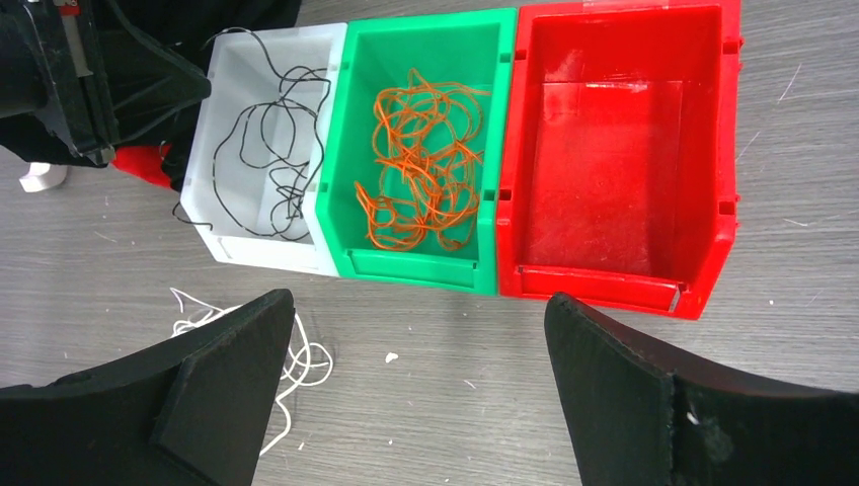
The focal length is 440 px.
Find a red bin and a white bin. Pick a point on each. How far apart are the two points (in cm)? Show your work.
Red bin: at (616, 223), depth ≈ 30.6 cm
White bin: at (305, 46), depth ≈ 33.3 cm
Difference in the image plane ≈ 26.4 cm
Depth difference = 33.3 − 30.6 = 2.7 cm
Distance = √(difference in the image plane² + depth difference²) = √(26.4² + 2.7²) = 26.5 cm
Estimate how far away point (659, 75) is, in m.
0.304
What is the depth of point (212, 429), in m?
0.094
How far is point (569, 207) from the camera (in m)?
0.317
